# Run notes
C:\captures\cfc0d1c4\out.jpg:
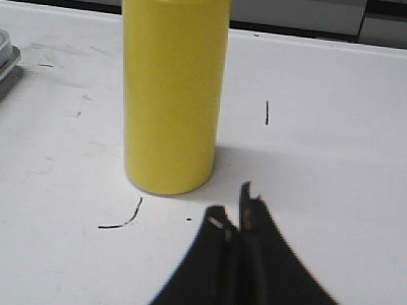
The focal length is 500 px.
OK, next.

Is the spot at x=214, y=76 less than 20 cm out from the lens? no
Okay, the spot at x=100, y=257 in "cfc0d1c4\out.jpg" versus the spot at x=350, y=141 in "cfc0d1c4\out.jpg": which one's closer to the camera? spot at x=100, y=257 in "cfc0d1c4\out.jpg"
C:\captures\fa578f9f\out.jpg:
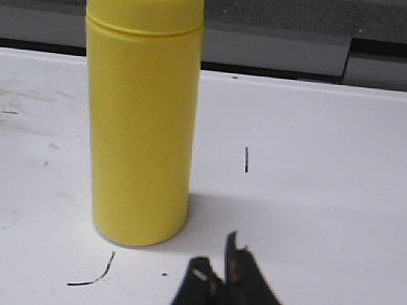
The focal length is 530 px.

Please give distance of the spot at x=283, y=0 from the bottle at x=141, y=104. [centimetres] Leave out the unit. 29.3
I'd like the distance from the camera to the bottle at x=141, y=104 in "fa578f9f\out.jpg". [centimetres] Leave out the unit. 28.0
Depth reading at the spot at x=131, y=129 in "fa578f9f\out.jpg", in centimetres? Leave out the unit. 28.9
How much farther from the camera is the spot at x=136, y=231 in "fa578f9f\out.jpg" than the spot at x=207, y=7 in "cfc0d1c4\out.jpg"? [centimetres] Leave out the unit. 6.7
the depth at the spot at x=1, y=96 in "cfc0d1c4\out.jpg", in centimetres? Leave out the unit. 42.2
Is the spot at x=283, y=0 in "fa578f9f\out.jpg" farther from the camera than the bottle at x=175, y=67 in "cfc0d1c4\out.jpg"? yes
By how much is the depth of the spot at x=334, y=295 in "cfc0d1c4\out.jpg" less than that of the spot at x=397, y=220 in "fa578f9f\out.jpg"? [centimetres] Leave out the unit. 9.4
